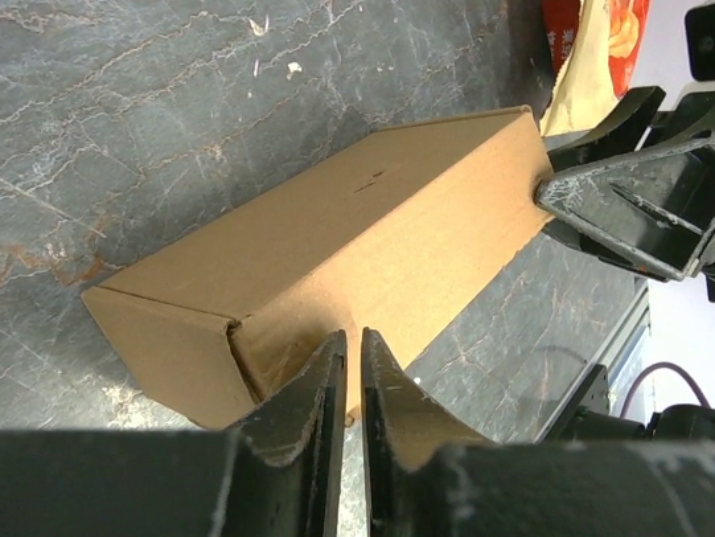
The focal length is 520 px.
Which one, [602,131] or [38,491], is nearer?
[38,491]

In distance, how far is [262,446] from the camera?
7.2 cm

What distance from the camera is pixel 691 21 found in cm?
28.9

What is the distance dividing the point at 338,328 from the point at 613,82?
0.475 metres

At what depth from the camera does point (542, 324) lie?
0.477 metres

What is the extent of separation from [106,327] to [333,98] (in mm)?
160

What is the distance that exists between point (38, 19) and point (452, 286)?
6.63 inches

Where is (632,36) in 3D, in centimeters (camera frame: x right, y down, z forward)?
(26.4, -22.3, 49.7)

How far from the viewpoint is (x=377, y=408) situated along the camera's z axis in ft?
0.310

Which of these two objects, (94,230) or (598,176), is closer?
(94,230)

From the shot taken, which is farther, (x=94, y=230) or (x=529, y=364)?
(x=529, y=364)

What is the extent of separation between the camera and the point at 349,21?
27.8 cm

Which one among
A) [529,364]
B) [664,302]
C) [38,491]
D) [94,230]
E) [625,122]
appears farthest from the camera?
[664,302]

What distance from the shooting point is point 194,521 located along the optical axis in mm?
34

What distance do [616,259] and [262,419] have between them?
0.819 feet

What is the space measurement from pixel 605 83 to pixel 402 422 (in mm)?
414

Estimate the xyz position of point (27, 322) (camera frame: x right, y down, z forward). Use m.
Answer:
(-0.112, 0.018, 0.173)

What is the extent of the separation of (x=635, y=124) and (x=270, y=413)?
0.942ft

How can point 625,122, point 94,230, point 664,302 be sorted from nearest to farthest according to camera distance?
point 94,230 < point 625,122 < point 664,302

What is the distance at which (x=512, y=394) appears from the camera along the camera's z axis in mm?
438

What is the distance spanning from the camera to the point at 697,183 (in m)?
0.244

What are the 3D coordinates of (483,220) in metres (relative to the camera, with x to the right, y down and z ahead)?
(0.050, -0.019, 0.205)

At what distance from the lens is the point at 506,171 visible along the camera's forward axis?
0.218 m
